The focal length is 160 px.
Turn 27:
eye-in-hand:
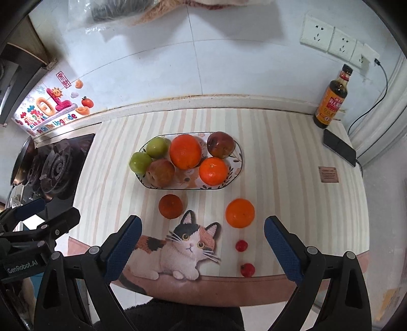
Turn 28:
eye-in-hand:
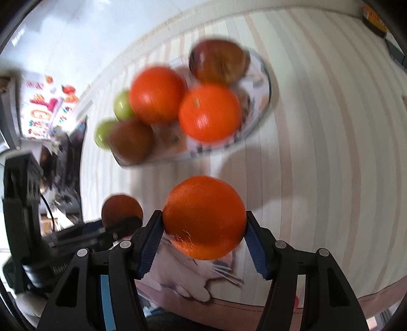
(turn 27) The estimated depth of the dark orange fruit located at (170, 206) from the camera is 32.0 centimetres.
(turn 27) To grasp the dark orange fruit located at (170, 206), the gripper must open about 5.5 centimetres.
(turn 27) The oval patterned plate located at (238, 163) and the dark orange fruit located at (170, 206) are 18.3 centimetres apart.
